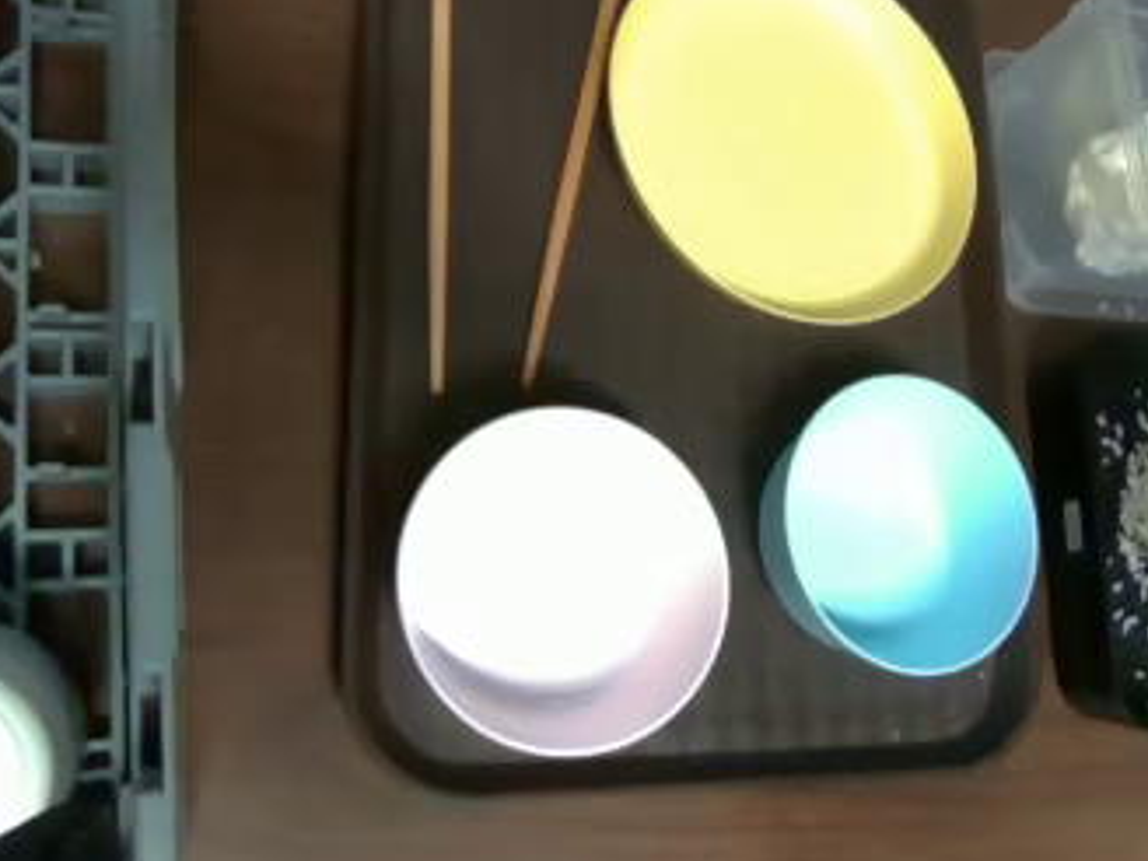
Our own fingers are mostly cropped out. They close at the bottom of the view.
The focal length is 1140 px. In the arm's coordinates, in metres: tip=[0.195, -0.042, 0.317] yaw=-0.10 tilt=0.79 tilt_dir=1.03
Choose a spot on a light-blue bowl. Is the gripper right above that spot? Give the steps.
Light-blue bowl: pixel (901, 505)
Where the gripper would land: (269, 758)
Error right in the picture: about 0.252 m
Error up in the picture: about 0.107 m
Picture right, in the arm's axes = (cos(yaw), sin(yaw)) = (cos(-0.10), sin(-0.10)) = (0.995, -0.100)
Picture up, in the arm's axes = (-sin(yaw), cos(yaw)) = (0.100, 0.995)
Move = error right * picture right + error up * picture up = 0.252 * (0.995, -0.100) + 0.107 * (0.100, 0.995) = (0.261, 0.081) m
Target = tip + move = (0.195, -0.042) + (0.261, 0.081) = (0.456, 0.039) m
Length of the move = sqrt(0.261^2 + 0.081^2) = 0.273 m
Lined up (within 0.02 m)? 0.273 >= 0.02, so no
